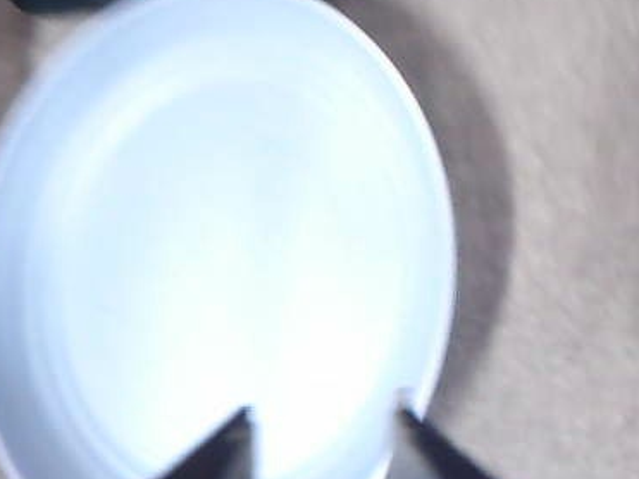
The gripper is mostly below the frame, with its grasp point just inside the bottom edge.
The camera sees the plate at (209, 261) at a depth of 280mm.
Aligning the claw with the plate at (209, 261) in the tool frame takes 42mm left and 24mm down.
